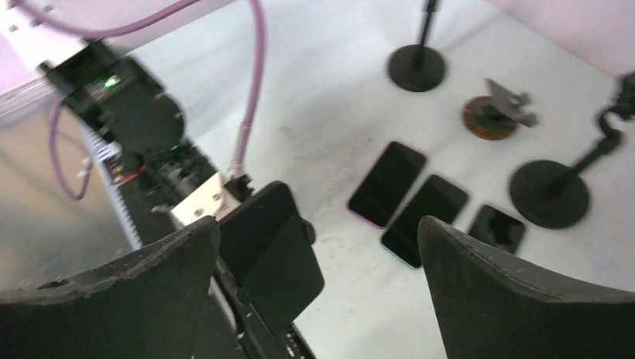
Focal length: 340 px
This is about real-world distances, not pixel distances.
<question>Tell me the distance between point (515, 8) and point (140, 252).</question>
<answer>About 845 mm.</answer>
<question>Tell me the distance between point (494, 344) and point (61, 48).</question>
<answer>About 395 mm.</answer>
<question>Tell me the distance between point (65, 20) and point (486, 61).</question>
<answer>About 655 mm.</answer>
